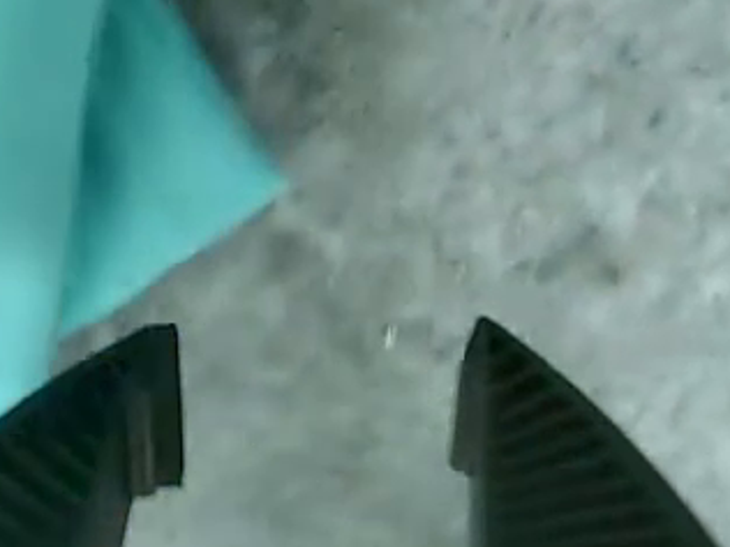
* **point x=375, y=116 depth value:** 145 mm
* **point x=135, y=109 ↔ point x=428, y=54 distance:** 41 mm
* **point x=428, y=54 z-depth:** 142 mm
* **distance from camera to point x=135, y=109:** 140 mm
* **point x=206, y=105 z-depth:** 141 mm
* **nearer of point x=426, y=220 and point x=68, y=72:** point x=68, y=72
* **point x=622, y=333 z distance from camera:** 167 mm
